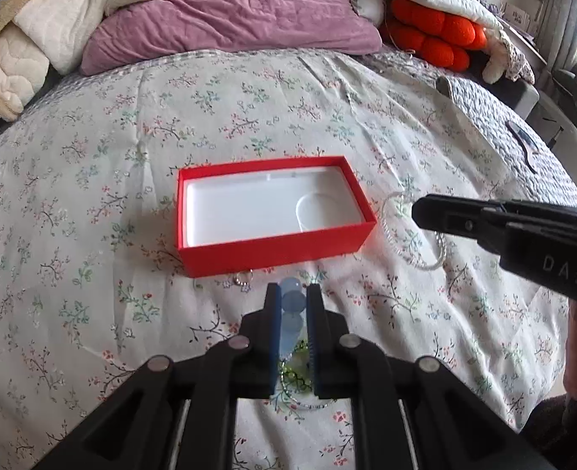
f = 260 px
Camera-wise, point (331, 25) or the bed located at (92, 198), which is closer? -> bed located at (92, 198)
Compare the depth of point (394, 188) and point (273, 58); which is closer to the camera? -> point (394, 188)
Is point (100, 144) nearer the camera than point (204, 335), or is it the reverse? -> point (204, 335)
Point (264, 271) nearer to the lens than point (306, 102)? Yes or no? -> Yes.
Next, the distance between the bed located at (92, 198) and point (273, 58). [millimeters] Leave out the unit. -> 433
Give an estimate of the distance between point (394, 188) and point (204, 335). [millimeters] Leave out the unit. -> 294
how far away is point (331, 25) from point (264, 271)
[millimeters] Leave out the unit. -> 674
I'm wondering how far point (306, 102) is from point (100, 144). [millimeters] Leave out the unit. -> 343
